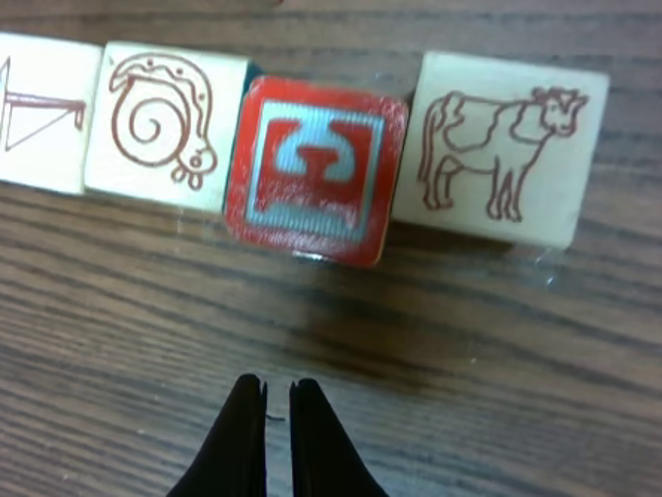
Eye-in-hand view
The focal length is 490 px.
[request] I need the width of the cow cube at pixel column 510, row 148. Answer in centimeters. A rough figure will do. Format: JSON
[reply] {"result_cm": 3}
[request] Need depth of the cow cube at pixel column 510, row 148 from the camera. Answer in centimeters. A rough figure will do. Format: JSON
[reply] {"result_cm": 8}
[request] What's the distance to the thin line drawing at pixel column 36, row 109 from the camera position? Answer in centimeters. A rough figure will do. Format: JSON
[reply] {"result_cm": 10}
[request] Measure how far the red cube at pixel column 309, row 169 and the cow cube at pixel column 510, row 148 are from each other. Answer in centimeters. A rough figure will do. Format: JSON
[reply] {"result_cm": 3}
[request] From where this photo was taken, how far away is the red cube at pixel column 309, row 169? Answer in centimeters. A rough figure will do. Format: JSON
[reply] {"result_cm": 9}
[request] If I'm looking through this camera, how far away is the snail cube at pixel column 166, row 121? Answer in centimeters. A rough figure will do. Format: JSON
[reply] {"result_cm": 9}
